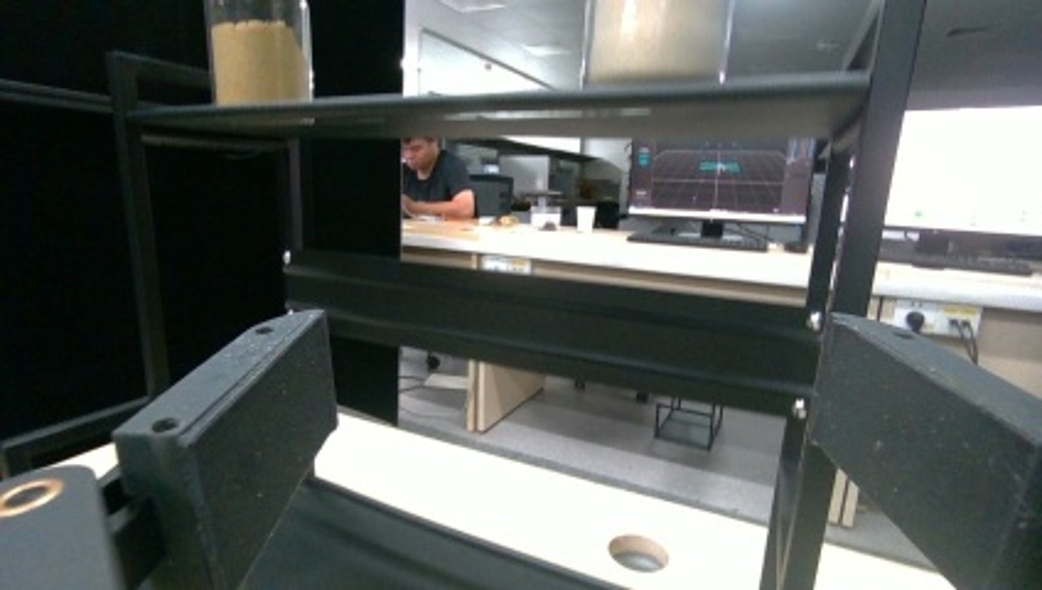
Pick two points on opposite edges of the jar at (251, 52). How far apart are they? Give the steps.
Actual size ≈ 5.6 cm
Edge pixels: (210, 52), (310, 52)
Apparent size = 310 - 210 = 100 px
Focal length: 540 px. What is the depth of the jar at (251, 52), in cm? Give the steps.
Depth = focal length × actual size / apparent size = 540 × 5.6 / 100 = 30.2 cm
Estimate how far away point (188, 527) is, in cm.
6.0
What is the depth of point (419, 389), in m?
2.728
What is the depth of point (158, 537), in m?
0.060
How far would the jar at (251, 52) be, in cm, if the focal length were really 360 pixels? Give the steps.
Depth = focal length × actual size / apparent size = 360 × 5.6 / 100 = 20.2 cm
